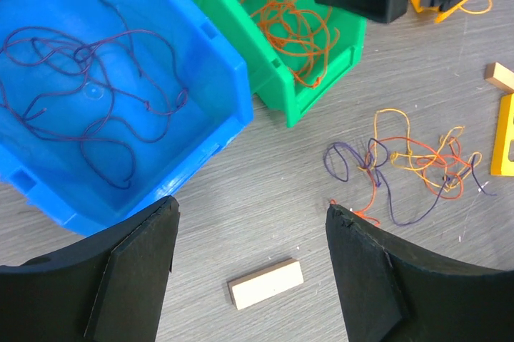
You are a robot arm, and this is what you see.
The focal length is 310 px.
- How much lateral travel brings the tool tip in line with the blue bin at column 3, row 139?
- Left by 5.6 inches
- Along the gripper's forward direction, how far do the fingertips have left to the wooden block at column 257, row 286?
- 1.0 inches
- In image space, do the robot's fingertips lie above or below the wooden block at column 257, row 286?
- Above
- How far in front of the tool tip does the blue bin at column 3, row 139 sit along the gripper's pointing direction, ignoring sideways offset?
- 1.8 inches
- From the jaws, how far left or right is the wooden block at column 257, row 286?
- Right by 0.1 inches
